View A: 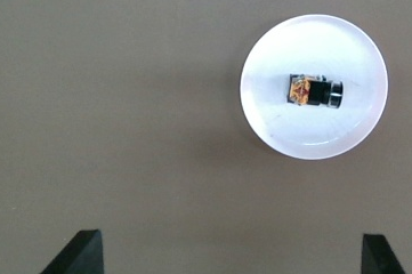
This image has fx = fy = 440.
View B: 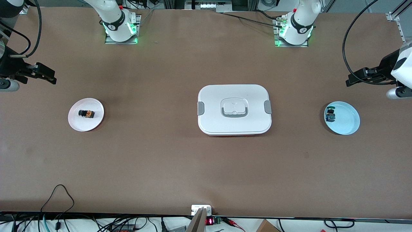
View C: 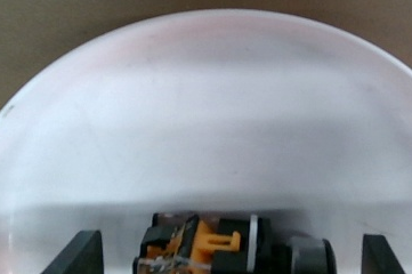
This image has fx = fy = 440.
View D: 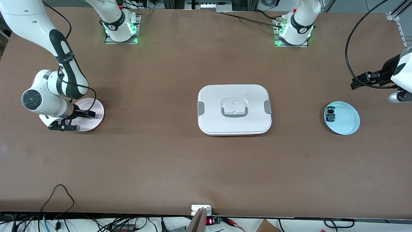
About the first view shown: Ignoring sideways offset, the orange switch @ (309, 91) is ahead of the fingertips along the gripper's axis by 0.380 m.
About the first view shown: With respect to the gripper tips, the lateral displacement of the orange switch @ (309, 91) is 0.069 m right.
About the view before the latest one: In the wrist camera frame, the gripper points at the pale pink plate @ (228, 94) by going up.
